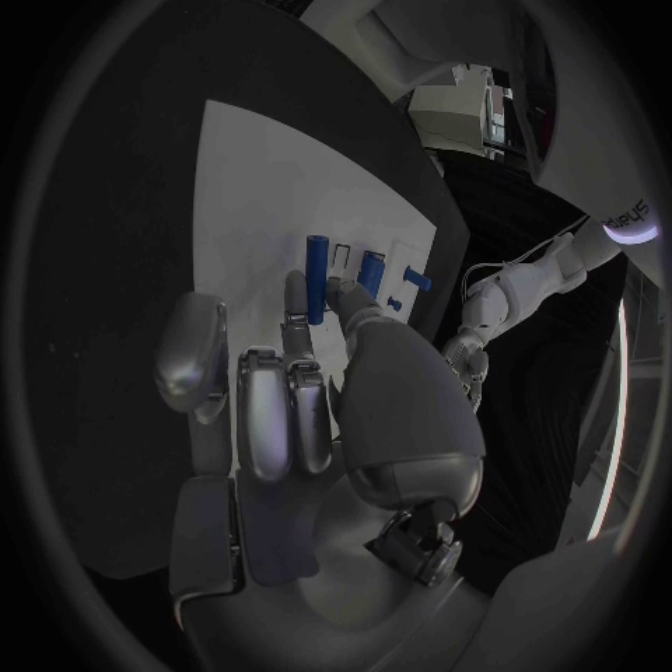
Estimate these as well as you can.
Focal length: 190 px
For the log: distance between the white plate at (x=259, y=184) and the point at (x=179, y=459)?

221mm

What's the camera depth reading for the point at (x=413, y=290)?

347mm

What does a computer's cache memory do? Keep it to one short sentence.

It keeps frequently used data close to the processor so it can be reached faster.

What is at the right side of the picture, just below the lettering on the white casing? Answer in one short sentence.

It is a pale robot arm with a jointed hand at its end.

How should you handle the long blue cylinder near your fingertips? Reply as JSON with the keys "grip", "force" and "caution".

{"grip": "pinch it between the thumb and a finger, across its sides", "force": "gentle but firm", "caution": "keep it from rolling or knocking the other blue pieces"}

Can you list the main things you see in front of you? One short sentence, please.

I see a metallic robot hand, a white sheet or board on a dark table, several blue pieces, and another robot arm.

